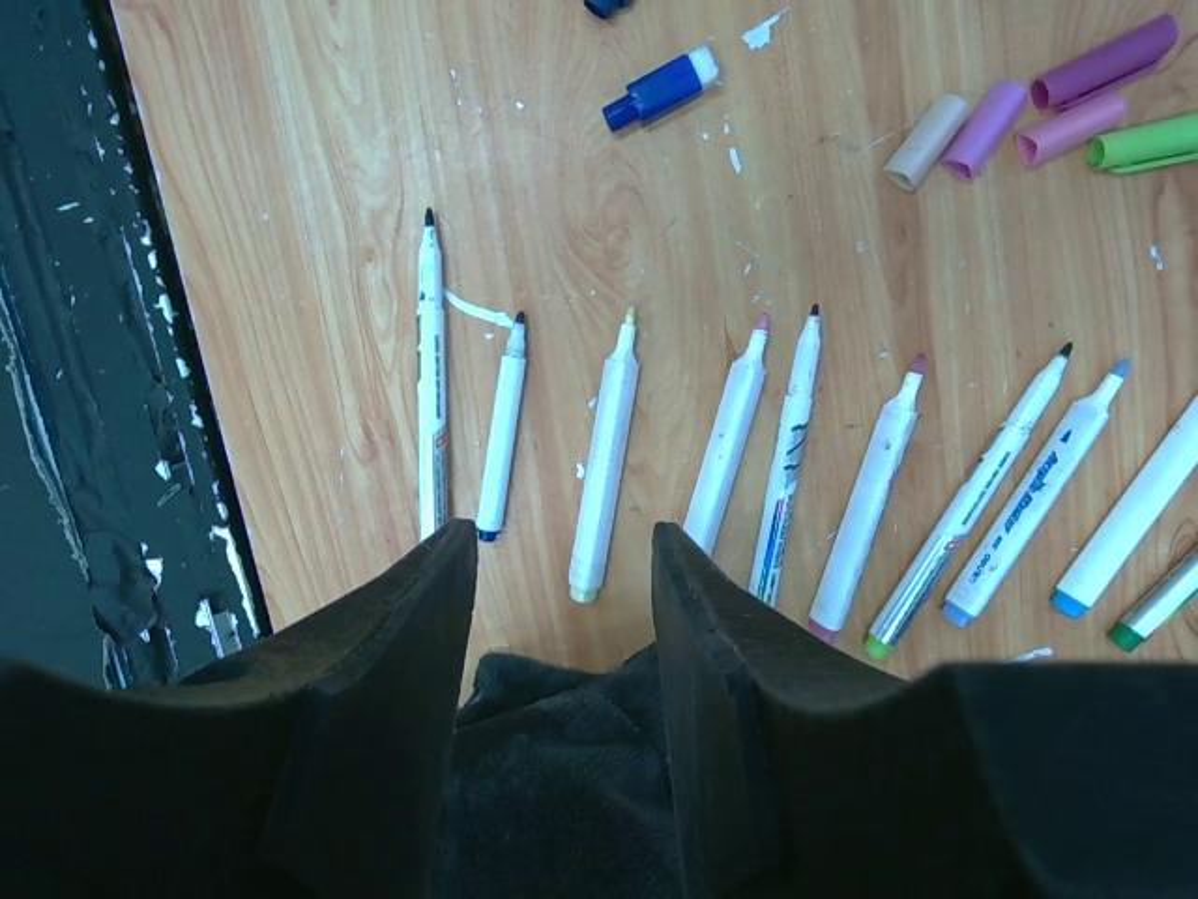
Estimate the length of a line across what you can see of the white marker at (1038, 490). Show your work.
Actual size ≈ 11.2 cm
Endpoints: (952, 622), (1124, 359)
Apparent size = √((1124 - 952)² + (622 - 359)²) = 314 px
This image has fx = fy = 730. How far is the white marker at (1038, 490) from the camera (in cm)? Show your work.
Depth = focal length · actual size / apparent size = 730 · 11.2 / 314 = 26.0 cm
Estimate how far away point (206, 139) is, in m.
0.266
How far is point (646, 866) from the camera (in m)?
0.197
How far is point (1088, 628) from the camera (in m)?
0.279
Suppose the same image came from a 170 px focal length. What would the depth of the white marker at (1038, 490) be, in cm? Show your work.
Depth = focal length · actual size / apparent size = 170 · 11.2 / 314 = 6.1 cm
